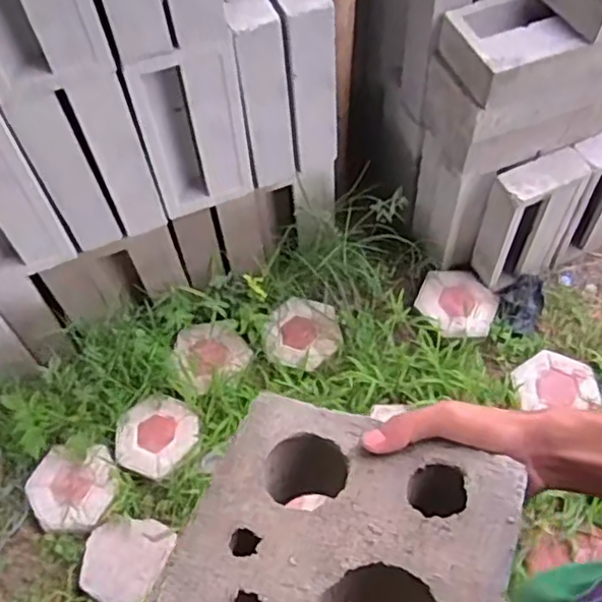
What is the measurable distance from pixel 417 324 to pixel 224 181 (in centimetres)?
57.0

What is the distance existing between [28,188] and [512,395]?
116.3 centimetres

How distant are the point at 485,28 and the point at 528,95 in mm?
157

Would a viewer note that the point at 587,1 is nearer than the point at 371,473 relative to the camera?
No

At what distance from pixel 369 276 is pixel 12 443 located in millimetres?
937

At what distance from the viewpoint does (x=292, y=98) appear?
4.551 ft

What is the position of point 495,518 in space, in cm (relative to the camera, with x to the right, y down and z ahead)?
(12.2, 13.7, 41.6)

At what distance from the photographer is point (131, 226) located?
4.827 feet

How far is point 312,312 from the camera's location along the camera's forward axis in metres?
1.718

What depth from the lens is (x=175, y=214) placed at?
150.1 cm

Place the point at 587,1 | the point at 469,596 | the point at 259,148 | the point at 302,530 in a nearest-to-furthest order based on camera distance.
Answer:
the point at 469,596
the point at 302,530
the point at 587,1
the point at 259,148

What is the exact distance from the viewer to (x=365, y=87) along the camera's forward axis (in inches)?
63.56

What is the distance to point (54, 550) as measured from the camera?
1.478 metres

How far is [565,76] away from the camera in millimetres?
1376

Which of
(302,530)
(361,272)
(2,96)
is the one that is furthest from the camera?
(361,272)

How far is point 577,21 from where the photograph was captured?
131.1 centimetres

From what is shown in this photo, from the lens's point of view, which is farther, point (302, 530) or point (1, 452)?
point (1, 452)

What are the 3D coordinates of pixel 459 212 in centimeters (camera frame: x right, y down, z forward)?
(37.1, -20.6, 158.6)

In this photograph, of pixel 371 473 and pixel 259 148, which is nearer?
pixel 371 473

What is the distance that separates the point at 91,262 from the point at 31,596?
0.735 metres

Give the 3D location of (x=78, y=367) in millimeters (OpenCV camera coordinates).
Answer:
(-508, 155, 1539)

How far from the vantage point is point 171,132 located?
1352 millimetres

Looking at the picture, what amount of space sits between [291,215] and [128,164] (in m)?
0.439
